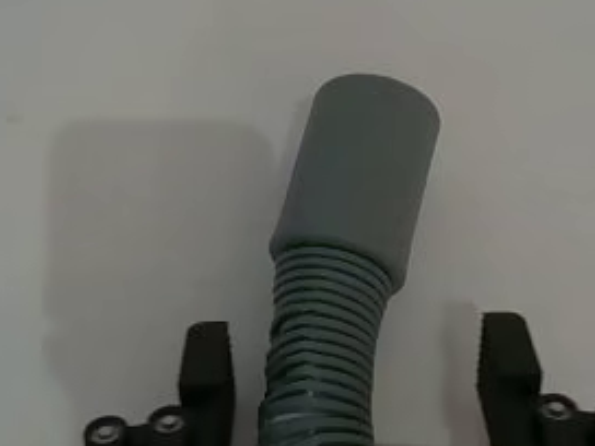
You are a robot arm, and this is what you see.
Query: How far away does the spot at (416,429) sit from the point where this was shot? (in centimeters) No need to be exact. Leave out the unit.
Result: 18
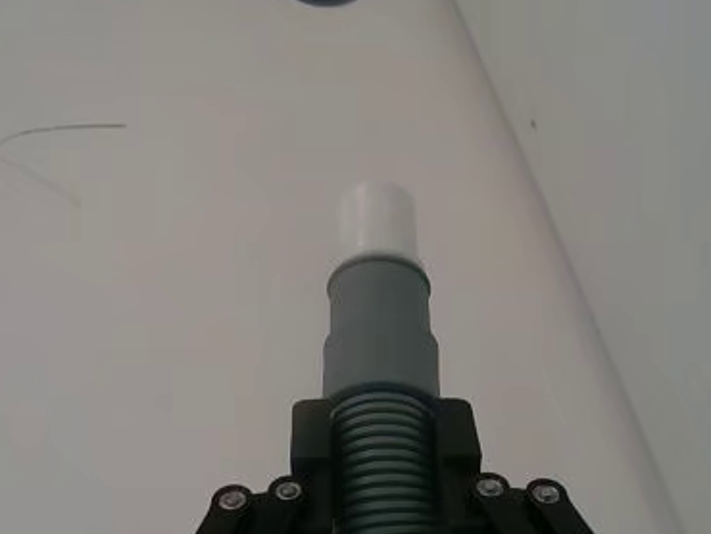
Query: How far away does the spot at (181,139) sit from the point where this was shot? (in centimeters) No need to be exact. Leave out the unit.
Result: 57
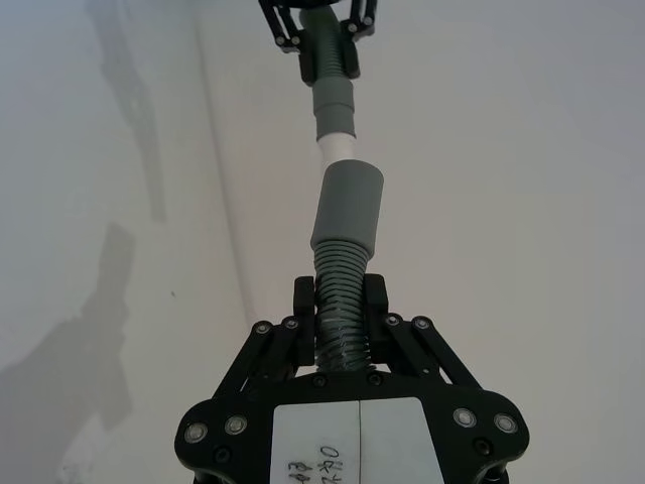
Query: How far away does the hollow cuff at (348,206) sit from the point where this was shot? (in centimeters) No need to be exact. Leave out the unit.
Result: 17
